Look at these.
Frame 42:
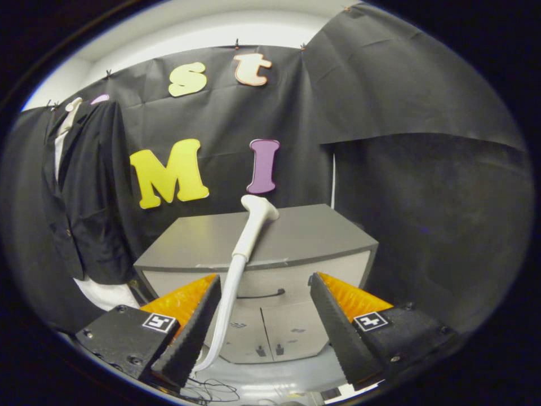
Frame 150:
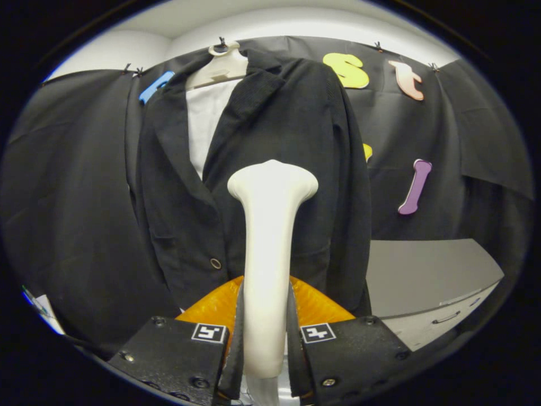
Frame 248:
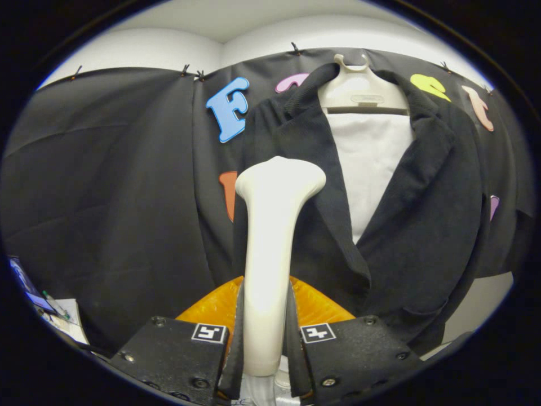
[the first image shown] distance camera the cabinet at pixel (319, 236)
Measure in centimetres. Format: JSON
{"value_cm": 38.6}

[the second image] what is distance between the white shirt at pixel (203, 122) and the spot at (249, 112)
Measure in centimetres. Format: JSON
{"value_cm": 8.6}

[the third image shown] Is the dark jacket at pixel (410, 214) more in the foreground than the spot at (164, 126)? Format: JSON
{"value": true}

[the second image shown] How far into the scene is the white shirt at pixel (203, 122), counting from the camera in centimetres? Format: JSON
{"value_cm": 25.2}

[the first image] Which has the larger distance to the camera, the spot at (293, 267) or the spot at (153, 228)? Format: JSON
{"value": "spot at (153, 228)"}

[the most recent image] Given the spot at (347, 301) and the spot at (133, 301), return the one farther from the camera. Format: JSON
{"value": "spot at (133, 301)"}

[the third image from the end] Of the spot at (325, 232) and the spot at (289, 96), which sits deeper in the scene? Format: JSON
{"value": "spot at (289, 96)"}

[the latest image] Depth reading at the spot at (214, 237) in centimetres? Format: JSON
{"value_cm": 87.3}

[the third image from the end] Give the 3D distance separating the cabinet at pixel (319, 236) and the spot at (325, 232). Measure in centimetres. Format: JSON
{"value_cm": 2.8}

